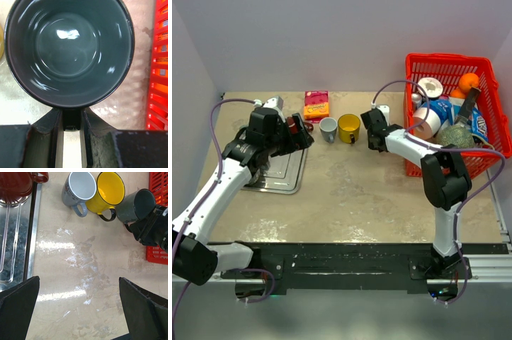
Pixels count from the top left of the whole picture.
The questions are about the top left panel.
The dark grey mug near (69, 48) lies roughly 0.06 metres from the fingertips.
